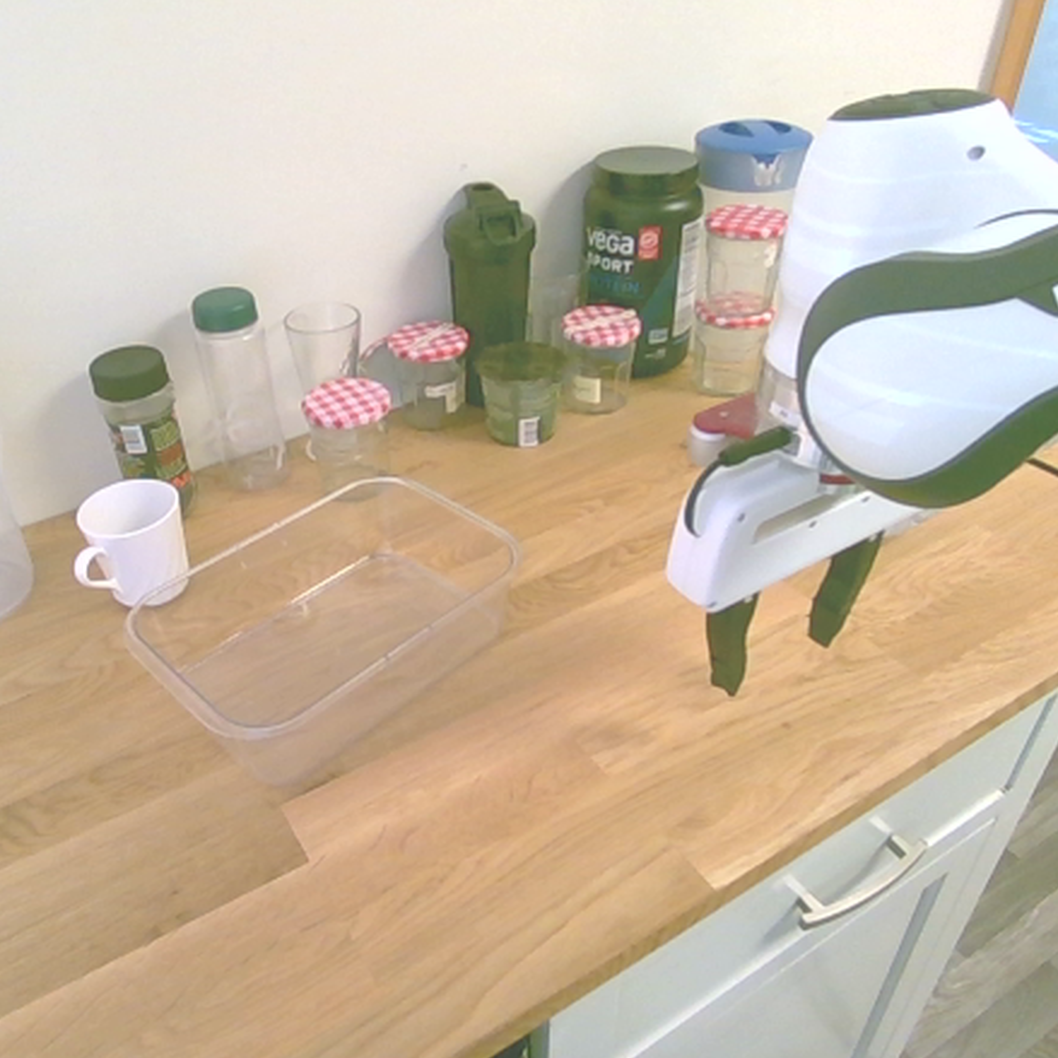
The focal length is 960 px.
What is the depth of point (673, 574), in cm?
54.3
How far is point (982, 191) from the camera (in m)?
0.414
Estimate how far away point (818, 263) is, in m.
0.460
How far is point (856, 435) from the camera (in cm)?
37.7
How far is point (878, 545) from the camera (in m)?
0.608
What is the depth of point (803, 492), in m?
0.524
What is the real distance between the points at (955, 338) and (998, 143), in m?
0.132
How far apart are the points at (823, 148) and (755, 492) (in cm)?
16.7
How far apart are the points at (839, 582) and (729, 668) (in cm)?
9.6
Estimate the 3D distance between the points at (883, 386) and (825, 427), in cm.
3.4
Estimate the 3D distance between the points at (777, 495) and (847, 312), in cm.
15.6
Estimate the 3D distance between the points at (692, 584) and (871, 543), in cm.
15.2
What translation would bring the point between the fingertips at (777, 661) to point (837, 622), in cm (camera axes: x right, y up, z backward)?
3.8, 2.6, 0.4
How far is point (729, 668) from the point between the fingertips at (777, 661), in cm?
5.6
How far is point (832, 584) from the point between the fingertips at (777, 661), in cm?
6.2
